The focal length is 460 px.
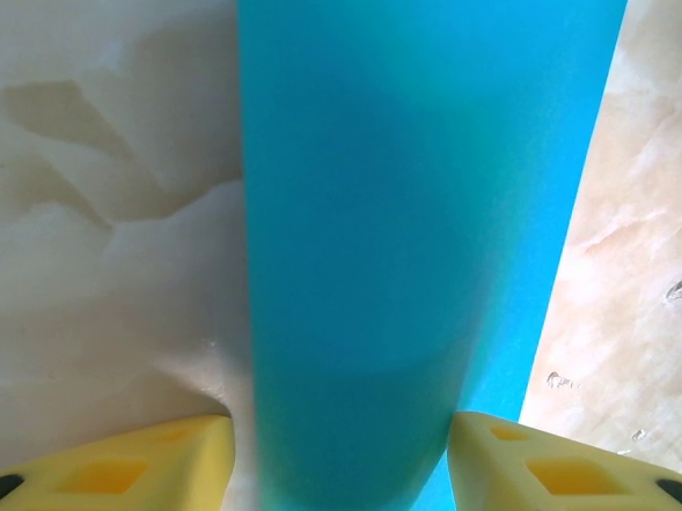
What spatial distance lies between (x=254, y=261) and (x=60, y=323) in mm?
31

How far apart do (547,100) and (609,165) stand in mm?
34

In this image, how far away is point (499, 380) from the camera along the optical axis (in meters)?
0.121

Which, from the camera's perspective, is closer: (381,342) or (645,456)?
(381,342)

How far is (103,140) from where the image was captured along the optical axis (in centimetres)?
6.1

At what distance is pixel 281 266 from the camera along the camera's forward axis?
7.9 centimetres

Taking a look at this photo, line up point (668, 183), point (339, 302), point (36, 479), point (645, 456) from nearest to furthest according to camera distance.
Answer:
1. point (36, 479)
2. point (339, 302)
3. point (668, 183)
4. point (645, 456)

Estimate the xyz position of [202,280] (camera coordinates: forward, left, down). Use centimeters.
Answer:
(7.5, 2.3, 0.4)

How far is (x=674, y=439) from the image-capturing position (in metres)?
0.208

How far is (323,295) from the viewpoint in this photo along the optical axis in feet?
0.277

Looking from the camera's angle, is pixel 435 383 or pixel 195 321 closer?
pixel 195 321

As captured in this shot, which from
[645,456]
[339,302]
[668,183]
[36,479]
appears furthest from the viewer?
[645,456]

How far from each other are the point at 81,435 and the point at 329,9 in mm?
80

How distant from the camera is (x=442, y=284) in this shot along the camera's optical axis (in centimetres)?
9.4

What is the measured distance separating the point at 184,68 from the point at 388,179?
0.120 ft

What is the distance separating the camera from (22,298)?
2.53 inches

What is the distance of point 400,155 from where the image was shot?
0.258ft

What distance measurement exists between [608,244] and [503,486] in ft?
0.277

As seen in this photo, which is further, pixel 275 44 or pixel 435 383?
pixel 435 383

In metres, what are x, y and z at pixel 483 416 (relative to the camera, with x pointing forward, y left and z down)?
(0.086, -0.027, 0.031)

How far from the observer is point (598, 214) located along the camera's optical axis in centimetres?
11.6

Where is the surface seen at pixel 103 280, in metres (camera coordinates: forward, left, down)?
(0.068, 0.036, 0.004)

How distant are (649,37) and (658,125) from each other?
23 mm
